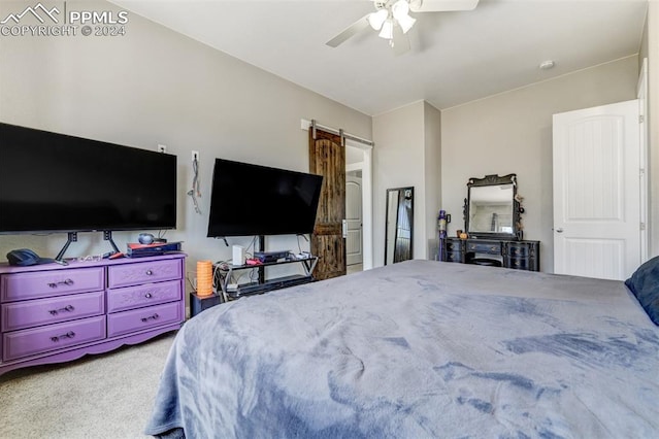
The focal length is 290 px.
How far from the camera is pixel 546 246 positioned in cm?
377

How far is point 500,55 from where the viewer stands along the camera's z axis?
3195mm

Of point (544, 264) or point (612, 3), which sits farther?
point (544, 264)

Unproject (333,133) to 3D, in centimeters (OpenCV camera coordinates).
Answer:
(6, -130, 436)

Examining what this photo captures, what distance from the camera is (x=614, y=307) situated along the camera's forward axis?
1.16 m

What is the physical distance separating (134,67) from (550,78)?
4736 mm

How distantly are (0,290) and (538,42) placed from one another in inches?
192

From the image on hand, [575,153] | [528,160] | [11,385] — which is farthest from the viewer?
[528,160]

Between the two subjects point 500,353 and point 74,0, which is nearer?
point 500,353

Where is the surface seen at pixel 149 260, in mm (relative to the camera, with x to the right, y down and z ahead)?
(-1445, 326, 2315)

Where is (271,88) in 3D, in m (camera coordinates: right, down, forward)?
(-0.72, -1.65, 3.62)

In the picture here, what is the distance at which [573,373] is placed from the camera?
0.67m

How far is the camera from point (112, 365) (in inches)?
80.2

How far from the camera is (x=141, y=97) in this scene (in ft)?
8.67

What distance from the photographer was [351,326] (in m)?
0.98

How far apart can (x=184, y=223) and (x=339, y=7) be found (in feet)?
8.04

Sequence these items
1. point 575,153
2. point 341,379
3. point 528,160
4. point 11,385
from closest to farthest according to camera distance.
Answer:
1. point 341,379
2. point 11,385
3. point 575,153
4. point 528,160

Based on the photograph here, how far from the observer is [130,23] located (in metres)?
2.58

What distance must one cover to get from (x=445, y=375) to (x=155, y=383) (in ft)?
6.19

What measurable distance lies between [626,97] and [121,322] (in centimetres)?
548

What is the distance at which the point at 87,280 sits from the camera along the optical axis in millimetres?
2034

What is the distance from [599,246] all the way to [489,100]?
2.40 metres

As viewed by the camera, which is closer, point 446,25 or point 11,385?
point 11,385
